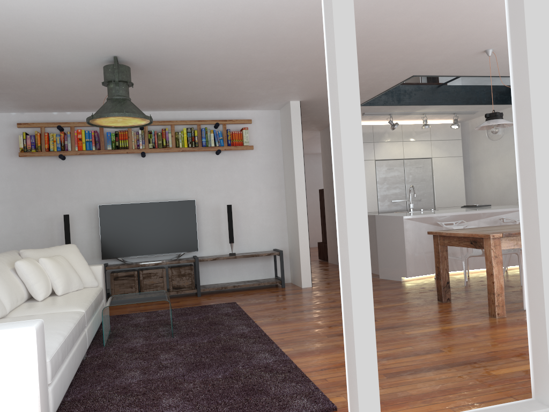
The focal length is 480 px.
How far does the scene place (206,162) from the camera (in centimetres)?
662

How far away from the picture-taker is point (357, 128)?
1.79 m

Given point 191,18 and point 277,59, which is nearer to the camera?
point 191,18

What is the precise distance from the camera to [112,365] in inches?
135

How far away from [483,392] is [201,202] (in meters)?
4.67

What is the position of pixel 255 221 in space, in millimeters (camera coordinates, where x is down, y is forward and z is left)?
(218, 6772, 271)

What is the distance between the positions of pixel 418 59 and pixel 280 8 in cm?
204

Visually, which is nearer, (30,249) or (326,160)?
(30,249)

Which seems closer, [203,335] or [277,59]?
[203,335]

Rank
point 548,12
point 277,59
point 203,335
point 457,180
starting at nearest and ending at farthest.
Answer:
point 548,12 < point 203,335 < point 277,59 < point 457,180

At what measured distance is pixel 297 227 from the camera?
6.38 metres

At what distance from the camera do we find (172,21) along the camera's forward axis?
3.53 meters

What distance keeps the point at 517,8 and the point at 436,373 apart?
207 cm

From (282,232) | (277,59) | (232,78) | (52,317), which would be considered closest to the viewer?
(52,317)

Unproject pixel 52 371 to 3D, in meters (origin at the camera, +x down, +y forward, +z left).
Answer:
(0.85, 2.45, 1.15)

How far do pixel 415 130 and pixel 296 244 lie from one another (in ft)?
11.6

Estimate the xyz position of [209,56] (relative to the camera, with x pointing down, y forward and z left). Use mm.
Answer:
(-1372, 4352, 596)

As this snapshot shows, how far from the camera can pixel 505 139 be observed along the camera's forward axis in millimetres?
8025

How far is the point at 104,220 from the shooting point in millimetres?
6092

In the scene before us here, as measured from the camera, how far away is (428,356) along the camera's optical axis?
3.24m

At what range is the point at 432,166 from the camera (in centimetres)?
859

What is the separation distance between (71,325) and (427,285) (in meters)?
4.28

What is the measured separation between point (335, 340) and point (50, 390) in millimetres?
2108
